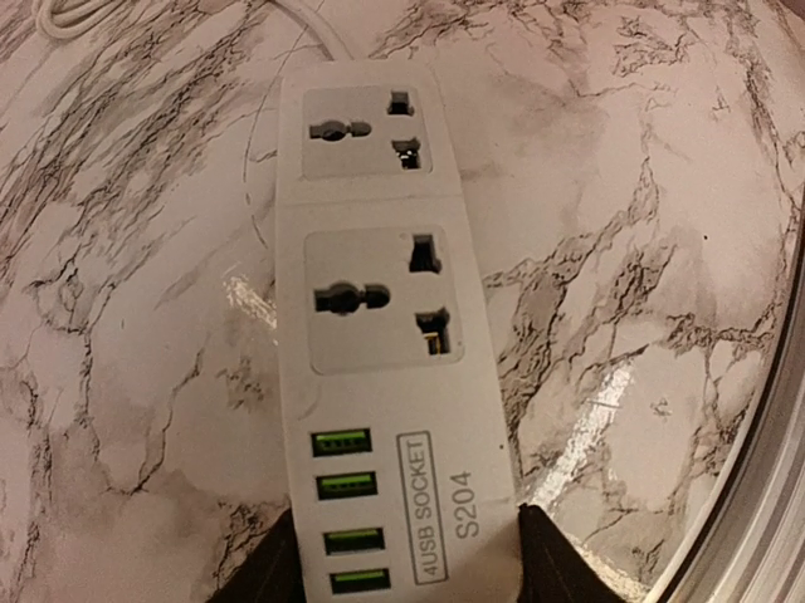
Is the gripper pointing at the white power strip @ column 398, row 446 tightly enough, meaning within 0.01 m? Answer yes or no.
no

